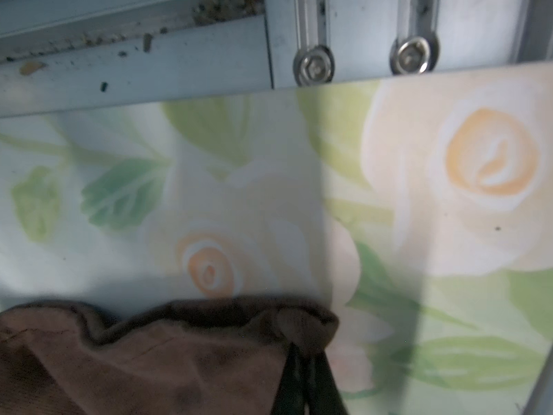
What's the distance from my viewpoint to the spot at (381, 168) in m? It's about 0.063 m away.
Please tell me the depth of the spot at (390, 320) as seen from the camera. (Unit: m) Depth: 0.078 m.
How far back from the lens is the spot at (490, 211) in m? Somewhere near 0.057 m.
